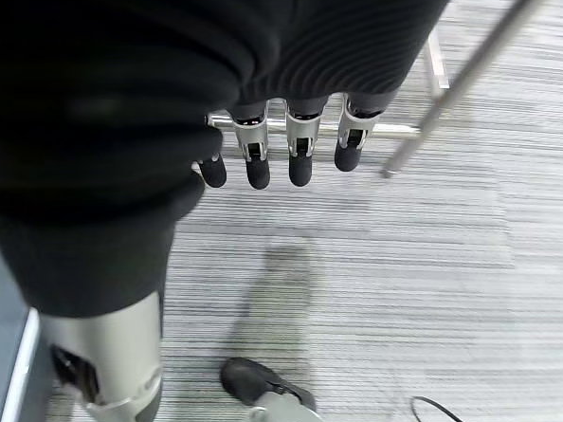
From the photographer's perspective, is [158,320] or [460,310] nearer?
[158,320]

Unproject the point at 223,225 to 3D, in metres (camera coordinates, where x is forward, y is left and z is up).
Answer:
(0.660, 0.133, -0.032)

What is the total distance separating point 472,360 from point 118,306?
75.1 cm

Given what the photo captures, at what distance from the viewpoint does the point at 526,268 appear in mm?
675

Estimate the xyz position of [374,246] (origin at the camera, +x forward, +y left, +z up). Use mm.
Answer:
(664, -206, -79)

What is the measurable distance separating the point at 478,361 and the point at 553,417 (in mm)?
184

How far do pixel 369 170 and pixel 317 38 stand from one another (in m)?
0.688

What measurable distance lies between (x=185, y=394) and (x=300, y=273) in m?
0.326

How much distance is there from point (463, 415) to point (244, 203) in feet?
2.025

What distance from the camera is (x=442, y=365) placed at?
60.3 cm

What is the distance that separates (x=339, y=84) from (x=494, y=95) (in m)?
0.946

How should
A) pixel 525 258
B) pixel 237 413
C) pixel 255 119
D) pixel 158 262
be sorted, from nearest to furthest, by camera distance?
pixel 158 262 < pixel 255 119 < pixel 237 413 < pixel 525 258

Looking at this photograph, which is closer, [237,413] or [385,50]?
[385,50]

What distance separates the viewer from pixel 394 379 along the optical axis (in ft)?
1.935

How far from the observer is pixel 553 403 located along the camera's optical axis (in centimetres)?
59.5

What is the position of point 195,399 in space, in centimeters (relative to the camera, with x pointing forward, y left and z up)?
(55.9, 16.7, -36.6)

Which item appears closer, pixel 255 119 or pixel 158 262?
pixel 158 262

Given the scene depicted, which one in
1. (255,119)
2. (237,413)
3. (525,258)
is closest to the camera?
(255,119)

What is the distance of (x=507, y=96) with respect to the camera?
80.7 centimetres

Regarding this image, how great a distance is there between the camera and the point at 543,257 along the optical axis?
0.687 metres

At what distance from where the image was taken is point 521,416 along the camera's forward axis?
58.5 cm

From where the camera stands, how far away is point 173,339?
0.586 metres

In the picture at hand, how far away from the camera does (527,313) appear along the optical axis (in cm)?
64.6
